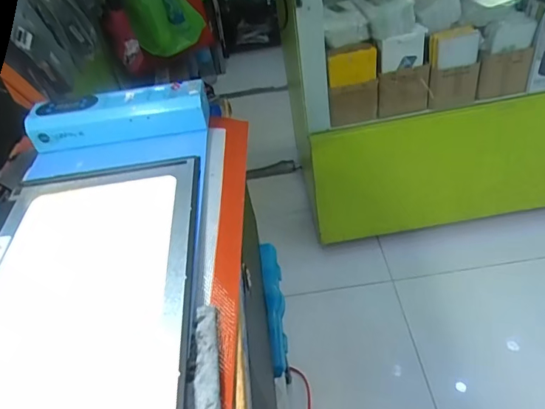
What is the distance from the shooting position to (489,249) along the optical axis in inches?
52.11

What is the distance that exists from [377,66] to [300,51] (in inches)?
6.73

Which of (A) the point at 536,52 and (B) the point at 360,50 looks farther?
(A) the point at 536,52

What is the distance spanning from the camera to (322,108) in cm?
112.2

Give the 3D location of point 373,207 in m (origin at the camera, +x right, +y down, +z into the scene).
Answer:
(0.291, 0.007, 1.329)

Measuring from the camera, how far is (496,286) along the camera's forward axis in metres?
1.342

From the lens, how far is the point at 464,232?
138.2 cm

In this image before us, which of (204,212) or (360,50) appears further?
(360,50)

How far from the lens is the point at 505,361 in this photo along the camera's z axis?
1420 mm

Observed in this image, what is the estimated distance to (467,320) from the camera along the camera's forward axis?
4.542 feet

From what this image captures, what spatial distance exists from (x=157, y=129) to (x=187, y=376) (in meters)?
0.312

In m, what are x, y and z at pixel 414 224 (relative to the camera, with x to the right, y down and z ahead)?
(0.432, 0.062, 1.399)

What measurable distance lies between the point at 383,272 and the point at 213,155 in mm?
931

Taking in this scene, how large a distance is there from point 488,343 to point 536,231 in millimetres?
372

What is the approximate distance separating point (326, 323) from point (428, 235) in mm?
405

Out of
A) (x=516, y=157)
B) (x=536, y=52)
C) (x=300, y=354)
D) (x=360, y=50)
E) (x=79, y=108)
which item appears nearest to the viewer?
(x=79, y=108)

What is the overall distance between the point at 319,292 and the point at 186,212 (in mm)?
944

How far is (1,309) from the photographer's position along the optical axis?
0.384m

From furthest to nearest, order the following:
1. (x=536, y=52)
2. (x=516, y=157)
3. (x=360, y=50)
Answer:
(x=516, y=157) → (x=536, y=52) → (x=360, y=50)

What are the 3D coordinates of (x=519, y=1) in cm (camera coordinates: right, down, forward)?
(55.0, -45.2, 102.7)

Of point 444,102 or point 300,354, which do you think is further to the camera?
point 300,354

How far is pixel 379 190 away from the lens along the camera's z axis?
1294mm

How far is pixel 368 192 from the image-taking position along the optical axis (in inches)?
50.91
